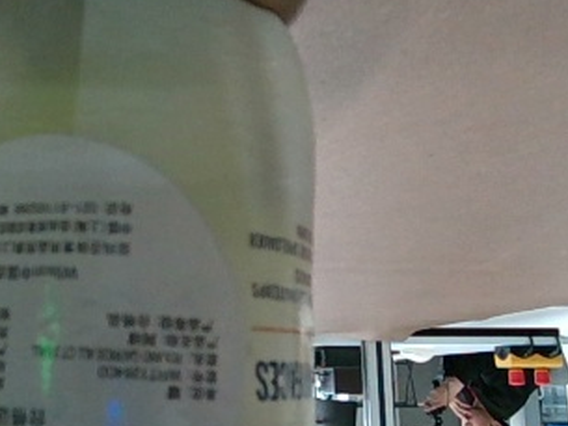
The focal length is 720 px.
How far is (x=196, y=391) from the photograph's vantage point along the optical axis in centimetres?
10.9

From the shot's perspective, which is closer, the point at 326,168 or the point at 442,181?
the point at 326,168

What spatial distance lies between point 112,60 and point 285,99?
0.032 meters

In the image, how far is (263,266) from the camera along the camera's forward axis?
120 mm

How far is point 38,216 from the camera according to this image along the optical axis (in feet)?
0.356

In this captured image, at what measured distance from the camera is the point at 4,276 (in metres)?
0.108

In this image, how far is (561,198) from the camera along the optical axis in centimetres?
29.1

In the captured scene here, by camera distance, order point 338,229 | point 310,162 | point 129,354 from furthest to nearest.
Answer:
point 338,229, point 310,162, point 129,354

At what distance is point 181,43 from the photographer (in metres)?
0.113

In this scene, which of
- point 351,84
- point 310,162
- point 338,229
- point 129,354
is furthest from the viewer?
point 338,229

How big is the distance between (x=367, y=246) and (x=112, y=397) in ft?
0.963

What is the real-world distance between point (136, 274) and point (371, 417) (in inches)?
47.44

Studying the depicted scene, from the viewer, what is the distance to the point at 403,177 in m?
0.254

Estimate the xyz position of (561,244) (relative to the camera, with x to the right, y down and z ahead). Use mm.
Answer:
(142, 17, 401)

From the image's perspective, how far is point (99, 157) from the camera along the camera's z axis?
0.110m

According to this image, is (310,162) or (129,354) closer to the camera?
(129,354)

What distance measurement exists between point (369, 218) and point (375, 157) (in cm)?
9.4

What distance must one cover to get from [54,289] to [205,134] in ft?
0.110

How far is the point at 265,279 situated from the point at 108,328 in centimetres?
2.8

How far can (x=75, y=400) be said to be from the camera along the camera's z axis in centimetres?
10.4

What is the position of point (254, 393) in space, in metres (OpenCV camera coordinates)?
(-0.005, 0.029, 0.116)

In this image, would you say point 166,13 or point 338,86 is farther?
point 338,86

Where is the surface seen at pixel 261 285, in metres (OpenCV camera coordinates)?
(-0.004, 0.012, 0.120)
